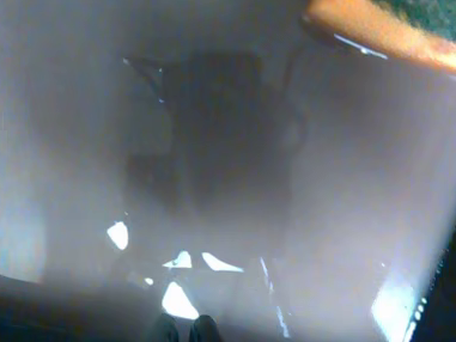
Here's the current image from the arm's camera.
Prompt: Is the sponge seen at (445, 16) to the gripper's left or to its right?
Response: Right

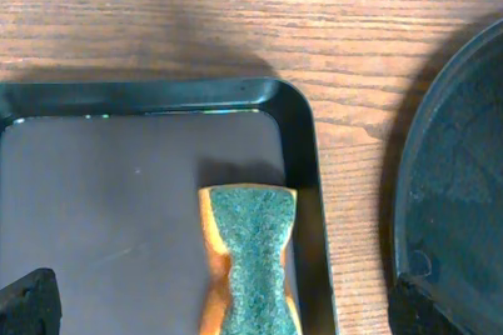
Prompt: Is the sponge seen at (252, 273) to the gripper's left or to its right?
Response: Right

